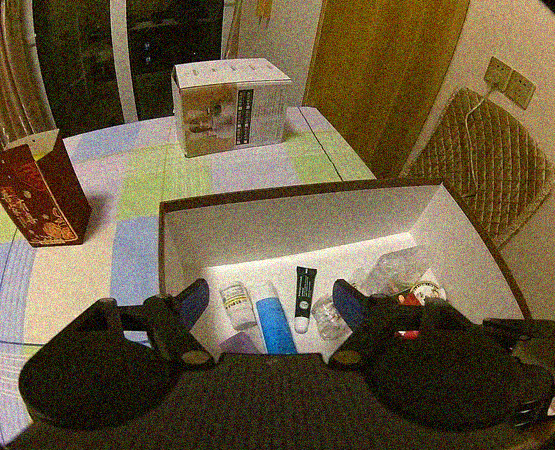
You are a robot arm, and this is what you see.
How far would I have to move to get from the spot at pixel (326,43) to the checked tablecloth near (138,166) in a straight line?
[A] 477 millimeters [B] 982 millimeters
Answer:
A
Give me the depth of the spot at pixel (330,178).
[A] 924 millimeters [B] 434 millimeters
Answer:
B
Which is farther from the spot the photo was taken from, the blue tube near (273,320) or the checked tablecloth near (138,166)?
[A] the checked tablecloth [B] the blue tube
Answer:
A
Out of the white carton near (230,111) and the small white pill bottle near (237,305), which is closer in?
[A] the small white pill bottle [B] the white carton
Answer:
A
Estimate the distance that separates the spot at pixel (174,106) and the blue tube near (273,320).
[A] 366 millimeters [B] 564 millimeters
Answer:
A
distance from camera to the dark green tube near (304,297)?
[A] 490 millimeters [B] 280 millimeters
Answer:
B
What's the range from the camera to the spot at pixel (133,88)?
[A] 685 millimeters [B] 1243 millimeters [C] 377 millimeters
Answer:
B
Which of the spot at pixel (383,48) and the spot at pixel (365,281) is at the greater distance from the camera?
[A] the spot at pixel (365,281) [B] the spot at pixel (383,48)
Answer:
B
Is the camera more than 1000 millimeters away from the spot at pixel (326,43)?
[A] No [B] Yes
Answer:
A
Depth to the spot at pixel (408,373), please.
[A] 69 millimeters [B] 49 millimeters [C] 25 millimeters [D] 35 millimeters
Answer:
B
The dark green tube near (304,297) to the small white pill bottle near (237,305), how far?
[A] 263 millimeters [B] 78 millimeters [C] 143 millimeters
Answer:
B
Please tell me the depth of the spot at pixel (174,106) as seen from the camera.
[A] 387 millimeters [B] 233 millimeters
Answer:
A
